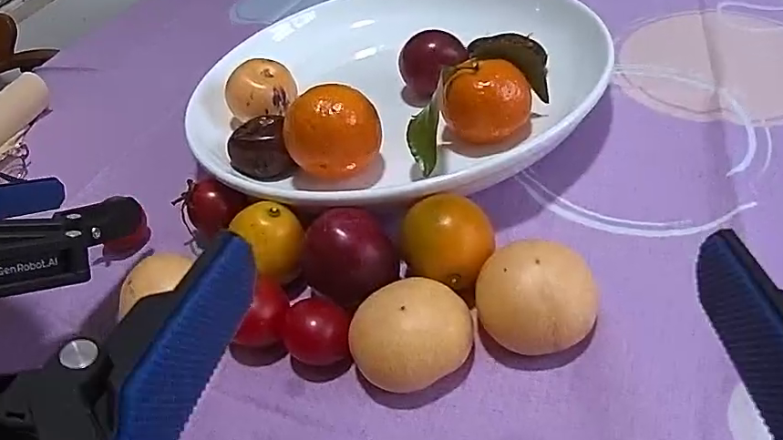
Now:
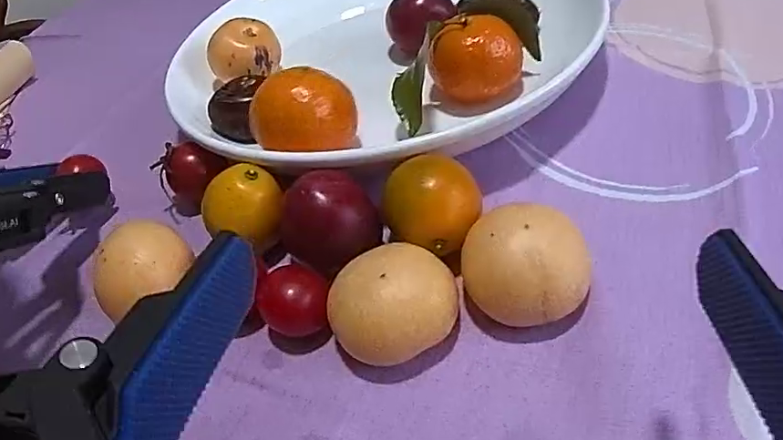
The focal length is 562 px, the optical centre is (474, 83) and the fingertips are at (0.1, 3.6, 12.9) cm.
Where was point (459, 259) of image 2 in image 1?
[474, 292]
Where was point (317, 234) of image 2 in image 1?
[338, 269]
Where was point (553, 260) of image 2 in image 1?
[562, 293]
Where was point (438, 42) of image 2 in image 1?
[451, 86]
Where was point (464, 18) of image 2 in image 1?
[475, 63]
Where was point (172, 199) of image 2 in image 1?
[193, 233]
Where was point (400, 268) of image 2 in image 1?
[418, 301]
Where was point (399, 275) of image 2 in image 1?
[417, 308]
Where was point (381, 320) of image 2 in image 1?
[400, 349]
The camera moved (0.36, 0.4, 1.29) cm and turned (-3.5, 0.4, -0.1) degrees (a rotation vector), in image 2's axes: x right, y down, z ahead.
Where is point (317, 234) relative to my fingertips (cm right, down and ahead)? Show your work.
Match in image 1: (338, 269)
Lens distortion: small
Without the rotation = (338, 269) rotated by (3.5, -0.4, 0.1) degrees = (336, 232)
Disparity in x = 336 - 317 = 19 px
Pixels from centre = 336 - 474 = -138 px
Depth = (focal length * move right - pixels from centre * move ahead) / disparity = (562 * 0.36 - (-138) * 1.29) / 19 = (202.32 - (-178.02)) / 19 = 380.34 / 19 = 20.0 cm
Right of the camera: about -5.9 cm
Down from the camera: about 5.7 cm
From the fingertips = (right, down, depth) - fingertips = (-5.9, 5.7, 20.0) - (0.1, 3.6, 12.9) = (-6.0, 2.1, 7.1) cm
If I closed now, would that point be between the fingertips? no
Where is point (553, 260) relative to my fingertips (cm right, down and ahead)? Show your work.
Match in image 1: (562, 293)
Lens distortion: small
Without the rotation = (562, 293) rotated by (3.5, -0.4, 0.1) degrees = (556, 255)
Disparity in y = 255 - 260 = -5 px, too small to triangulate
Estimated depth: about 17.1 cm
Right of the camera: about 2.5 cm
Down from the camera: about 5.6 cm
From the fingertips = (right, down, depth) - fingertips = (2.5, 5.6, 17.1) - (0.1, 3.6, 12.9) = (2.4, 2.0, 4.2) cm
If I closed now, would that point be between the fingertips? no
